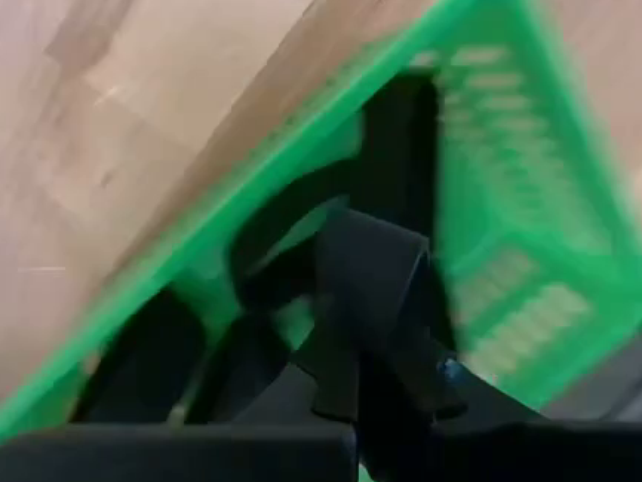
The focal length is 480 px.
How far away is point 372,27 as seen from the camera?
0.470 feet

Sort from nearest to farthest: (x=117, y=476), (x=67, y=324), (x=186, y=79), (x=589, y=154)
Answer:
(x=117, y=476)
(x=589, y=154)
(x=186, y=79)
(x=67, y=324)

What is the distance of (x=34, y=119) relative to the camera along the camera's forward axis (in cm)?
12.8

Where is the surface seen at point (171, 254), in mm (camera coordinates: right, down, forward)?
(-31, 3, 99)

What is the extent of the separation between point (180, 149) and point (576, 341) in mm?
134

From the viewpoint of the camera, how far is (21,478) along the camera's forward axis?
35mm

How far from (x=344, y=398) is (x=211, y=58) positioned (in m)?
0.11

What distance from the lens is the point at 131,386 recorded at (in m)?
0.13

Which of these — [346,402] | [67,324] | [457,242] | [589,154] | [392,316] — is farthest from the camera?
[457,242]

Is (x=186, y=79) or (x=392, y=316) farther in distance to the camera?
(x=186, y=79)

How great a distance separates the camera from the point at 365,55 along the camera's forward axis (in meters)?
0.15

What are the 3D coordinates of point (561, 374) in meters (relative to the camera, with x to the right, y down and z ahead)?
(0.073, 0.041, 0.147)

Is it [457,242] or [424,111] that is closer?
[424,111]

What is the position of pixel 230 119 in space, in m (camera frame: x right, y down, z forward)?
(-0.027, -0.036, 0.143)

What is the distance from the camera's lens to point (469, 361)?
163 mm

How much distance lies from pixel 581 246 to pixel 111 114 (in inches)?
5.63

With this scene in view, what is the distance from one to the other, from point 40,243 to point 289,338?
83 mm

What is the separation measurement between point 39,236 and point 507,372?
0.15m

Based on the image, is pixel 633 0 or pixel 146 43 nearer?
pixel 146 43

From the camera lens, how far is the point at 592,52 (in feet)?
0.56

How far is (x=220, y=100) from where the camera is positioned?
0.14 metres

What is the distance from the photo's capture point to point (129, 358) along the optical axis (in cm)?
13.2
